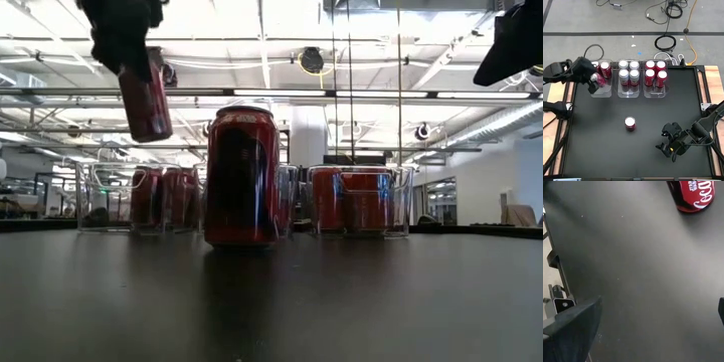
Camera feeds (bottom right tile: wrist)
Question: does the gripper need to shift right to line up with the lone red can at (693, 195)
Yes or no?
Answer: Yes.

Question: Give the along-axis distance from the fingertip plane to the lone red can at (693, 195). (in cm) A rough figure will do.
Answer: 16

